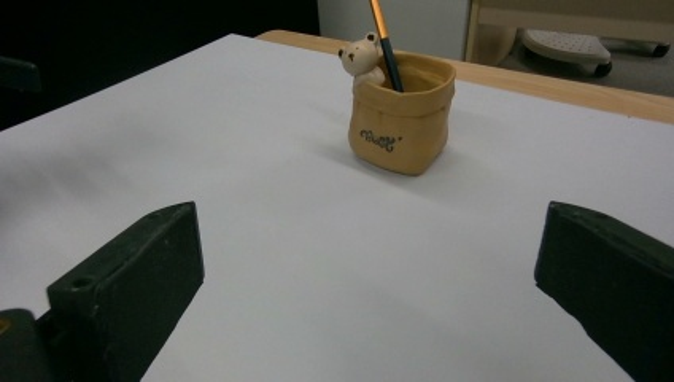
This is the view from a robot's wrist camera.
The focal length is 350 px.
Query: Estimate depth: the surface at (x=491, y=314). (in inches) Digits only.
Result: 7.7
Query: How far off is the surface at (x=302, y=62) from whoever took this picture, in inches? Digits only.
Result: 19.5
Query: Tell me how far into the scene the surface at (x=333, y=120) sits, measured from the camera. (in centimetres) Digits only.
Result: 37.1
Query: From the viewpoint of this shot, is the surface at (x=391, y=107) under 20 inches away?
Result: Yes
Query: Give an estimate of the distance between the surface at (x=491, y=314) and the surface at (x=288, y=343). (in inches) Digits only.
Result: 4.6
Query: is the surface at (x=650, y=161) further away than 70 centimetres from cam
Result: No
